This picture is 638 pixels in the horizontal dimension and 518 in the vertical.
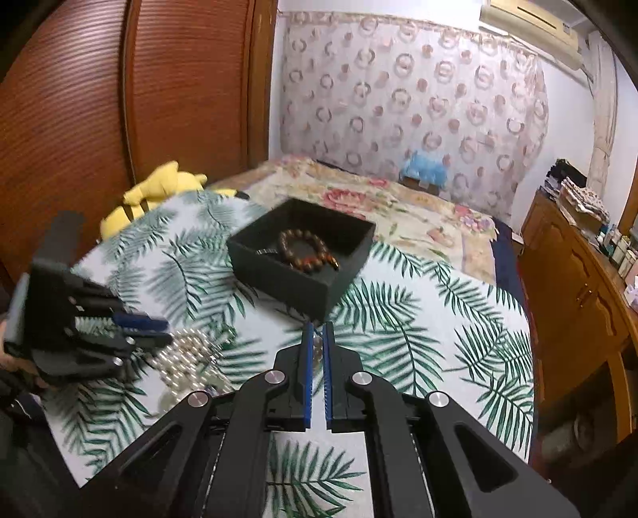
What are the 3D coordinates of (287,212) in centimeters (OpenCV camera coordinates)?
(-4.2, -7.8, 33.7)

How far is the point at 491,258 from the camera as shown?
87.7 centimetres

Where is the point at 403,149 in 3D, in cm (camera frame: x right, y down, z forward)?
(71.3, -98.7, 177.4)

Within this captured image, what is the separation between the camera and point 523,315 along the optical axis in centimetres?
26.1

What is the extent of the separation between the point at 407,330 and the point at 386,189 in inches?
46.56

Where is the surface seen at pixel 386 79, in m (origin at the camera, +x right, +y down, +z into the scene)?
(0.550, -1.505, 1.459)

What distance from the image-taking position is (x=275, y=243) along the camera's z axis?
1.102ft

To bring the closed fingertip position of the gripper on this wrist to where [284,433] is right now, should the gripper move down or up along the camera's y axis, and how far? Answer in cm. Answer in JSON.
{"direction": "down", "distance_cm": 9.5}

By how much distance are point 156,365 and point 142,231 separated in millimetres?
279

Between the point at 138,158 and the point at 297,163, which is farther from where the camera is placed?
the point at 297,163

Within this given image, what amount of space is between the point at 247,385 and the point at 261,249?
0.839 feet

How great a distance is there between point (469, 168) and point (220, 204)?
6.330ft

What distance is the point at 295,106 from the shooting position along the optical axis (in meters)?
1.915

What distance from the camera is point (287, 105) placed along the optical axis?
1933mm

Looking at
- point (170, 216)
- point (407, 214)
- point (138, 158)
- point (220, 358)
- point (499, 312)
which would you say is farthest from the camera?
point (407, 214)

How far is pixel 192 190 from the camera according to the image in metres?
0.480

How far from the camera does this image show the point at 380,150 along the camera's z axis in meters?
1.856

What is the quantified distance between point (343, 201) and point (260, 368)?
1.019 m

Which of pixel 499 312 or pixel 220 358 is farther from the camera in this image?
pixel 499 312

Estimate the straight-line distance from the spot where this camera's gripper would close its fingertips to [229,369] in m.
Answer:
0.123

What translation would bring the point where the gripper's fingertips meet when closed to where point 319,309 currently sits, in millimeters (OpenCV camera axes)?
(1, 3, 106)

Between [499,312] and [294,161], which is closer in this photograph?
[499,312]

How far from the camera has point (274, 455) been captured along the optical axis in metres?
0.148

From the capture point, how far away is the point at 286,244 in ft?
1.009

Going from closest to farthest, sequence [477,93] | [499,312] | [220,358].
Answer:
[220,358]
[499,312]
[477,93]

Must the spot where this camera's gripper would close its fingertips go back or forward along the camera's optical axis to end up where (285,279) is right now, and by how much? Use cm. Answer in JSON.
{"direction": "forward", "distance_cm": 10.6}

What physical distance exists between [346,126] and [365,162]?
36.2 cm
